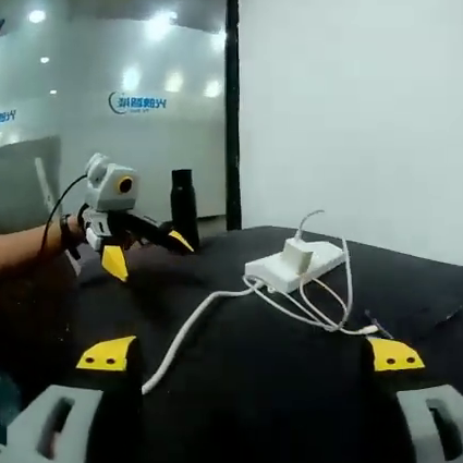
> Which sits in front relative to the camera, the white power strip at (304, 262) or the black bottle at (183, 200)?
the white power strip
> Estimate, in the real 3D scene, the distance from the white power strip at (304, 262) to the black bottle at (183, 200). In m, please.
0.335 m
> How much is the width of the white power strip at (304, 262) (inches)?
3.0 in
